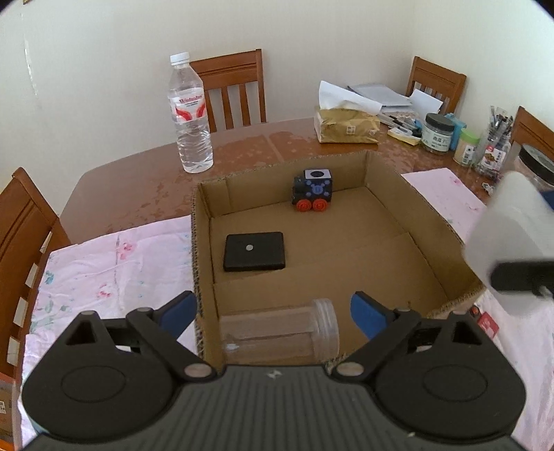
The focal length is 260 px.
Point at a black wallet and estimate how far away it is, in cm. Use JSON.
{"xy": [247, 251], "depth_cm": 28.2}
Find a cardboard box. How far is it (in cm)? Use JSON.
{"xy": [380, 240], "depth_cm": 29.6}
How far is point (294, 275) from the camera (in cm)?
26.6
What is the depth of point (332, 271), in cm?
26.8
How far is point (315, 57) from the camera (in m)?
1.04
